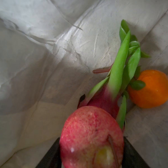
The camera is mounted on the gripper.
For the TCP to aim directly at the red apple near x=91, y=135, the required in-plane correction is 0.002 m to the right and 0.027 m up.
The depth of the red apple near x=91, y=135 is 0.069 m.
